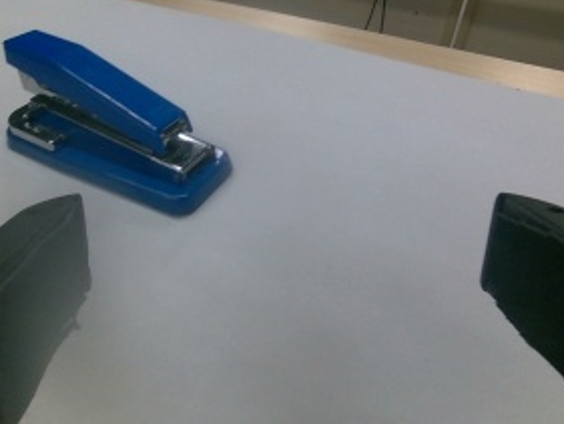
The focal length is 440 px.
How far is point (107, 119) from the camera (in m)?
0.22
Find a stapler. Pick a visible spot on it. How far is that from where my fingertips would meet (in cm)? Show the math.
Where the fingertips would meet: at (280, 215), depth ≈ 11.2 cm
Stapler: at (97, 127), depth ≈ 22.9 cm
Forward = object depth − fingertip depth = 22.9 − 11.2 = 11.7 cm
Right of the fingertips ≈ -8.7 cm
Down from the fingertips ≈ -3.8 cm
Total distance = √(forward² + right² + down²) = √(11.7² + (-8.7)² + (-3.8)²) = 15.1 cm
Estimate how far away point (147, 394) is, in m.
0.15
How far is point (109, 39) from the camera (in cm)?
37.9
